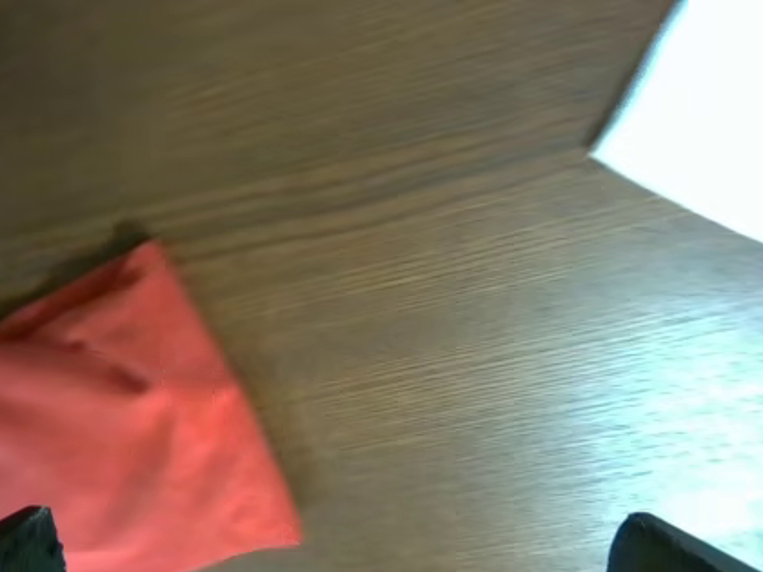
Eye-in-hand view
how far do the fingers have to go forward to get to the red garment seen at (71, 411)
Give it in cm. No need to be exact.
16 centimeters
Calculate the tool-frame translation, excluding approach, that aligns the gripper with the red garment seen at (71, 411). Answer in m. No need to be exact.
Left by 0.12 meters; down by 0.08 meters
